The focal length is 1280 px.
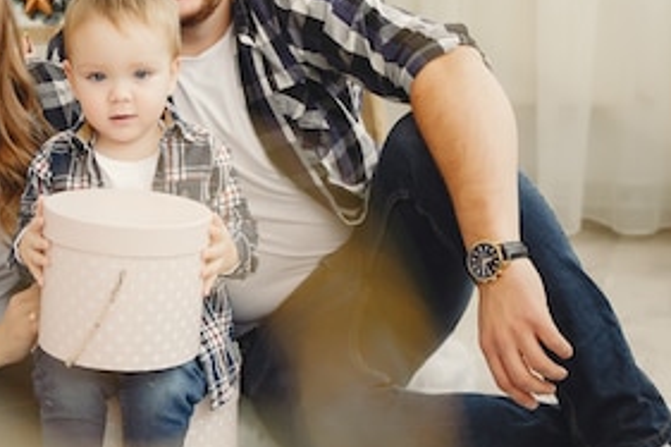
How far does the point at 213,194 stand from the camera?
4.74 feet

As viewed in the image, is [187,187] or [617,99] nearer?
[187,187]

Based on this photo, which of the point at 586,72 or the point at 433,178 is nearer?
the point at 433,178

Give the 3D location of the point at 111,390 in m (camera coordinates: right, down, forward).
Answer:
(-0.24, 0.18, 1.35)

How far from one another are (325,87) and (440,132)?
224 mm

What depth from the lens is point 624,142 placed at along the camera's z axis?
2.95m

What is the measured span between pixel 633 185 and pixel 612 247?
183 mm

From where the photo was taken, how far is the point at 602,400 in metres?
1.43

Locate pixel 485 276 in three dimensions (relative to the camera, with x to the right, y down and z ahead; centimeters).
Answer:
(15, 5, 135)

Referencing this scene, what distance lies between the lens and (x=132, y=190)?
4.42 ft

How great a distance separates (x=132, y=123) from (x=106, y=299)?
0.24m

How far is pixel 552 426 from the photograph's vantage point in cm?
151

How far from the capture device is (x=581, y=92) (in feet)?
9.49

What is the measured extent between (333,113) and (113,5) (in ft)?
1.23

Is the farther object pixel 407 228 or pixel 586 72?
pixel 586 72

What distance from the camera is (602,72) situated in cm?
297

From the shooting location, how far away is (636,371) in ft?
4.73

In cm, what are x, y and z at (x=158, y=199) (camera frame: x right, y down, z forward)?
(-18, -2, 131)

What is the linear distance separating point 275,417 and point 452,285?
0.27 meters

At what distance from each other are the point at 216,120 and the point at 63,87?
196 millimetres

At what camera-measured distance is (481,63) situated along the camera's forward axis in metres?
1.49
